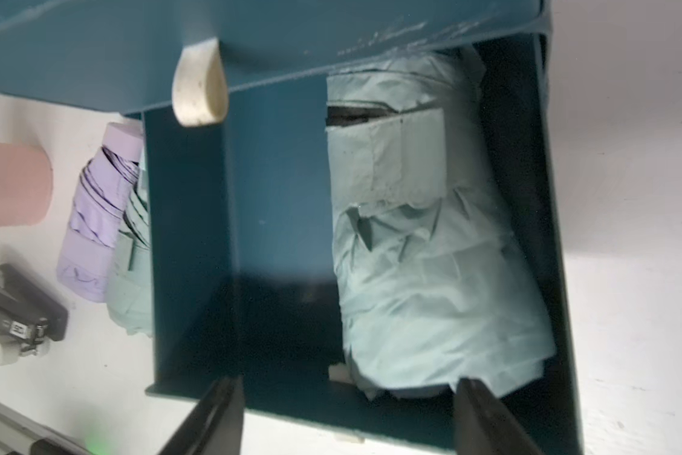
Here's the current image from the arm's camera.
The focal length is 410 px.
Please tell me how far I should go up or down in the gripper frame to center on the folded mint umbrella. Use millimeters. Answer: up 4 mm
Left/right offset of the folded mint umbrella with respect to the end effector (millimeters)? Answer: right 31 mm
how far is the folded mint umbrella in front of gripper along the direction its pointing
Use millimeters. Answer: 56 mm
